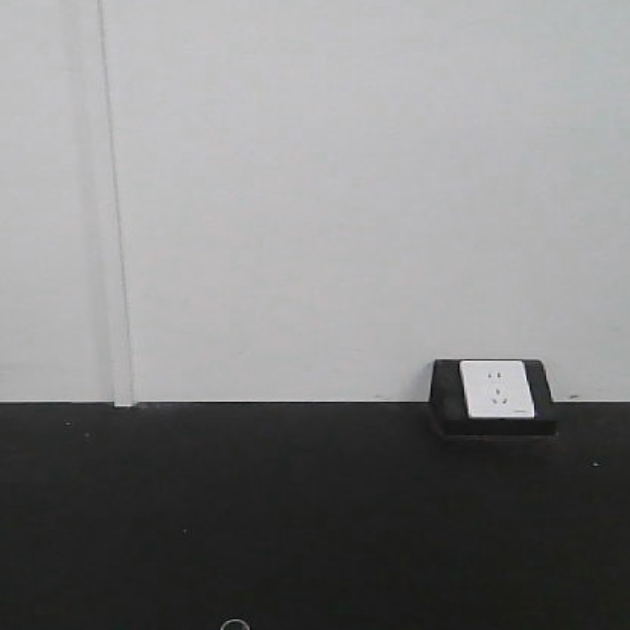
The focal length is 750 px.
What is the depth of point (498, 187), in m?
0.949
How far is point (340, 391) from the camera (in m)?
1.063
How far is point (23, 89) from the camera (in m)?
0.899
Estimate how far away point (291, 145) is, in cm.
91.9
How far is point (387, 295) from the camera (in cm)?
100.1
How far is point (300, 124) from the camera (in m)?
0.909
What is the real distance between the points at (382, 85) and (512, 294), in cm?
32.6
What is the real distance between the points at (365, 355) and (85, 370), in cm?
39.1
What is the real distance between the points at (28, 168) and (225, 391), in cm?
39.8
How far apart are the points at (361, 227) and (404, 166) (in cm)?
9.0
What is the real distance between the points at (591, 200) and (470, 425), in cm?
32.5
